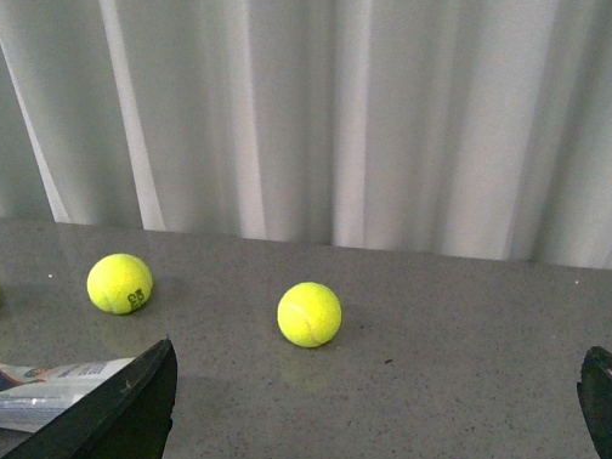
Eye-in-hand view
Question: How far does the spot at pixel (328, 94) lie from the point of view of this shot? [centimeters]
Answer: roughly 63.6 cm

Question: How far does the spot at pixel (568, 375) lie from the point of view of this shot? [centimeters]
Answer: roughly 47.8 cm

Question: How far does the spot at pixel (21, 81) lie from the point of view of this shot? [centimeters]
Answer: roughly 65.6 cm

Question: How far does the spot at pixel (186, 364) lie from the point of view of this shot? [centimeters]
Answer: roughly 50.1 cm

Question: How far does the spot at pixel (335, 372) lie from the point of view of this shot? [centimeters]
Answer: roughly 48.8 cm

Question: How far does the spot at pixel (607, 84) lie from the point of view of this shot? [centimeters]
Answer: roughly 56.6 cm

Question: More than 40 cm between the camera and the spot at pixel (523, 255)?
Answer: yes

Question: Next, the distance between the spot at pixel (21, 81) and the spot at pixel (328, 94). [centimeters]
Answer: roughly 40.3 cm

